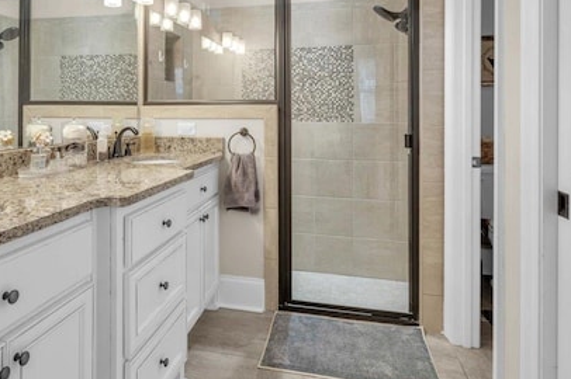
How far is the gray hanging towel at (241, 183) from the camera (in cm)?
255.9
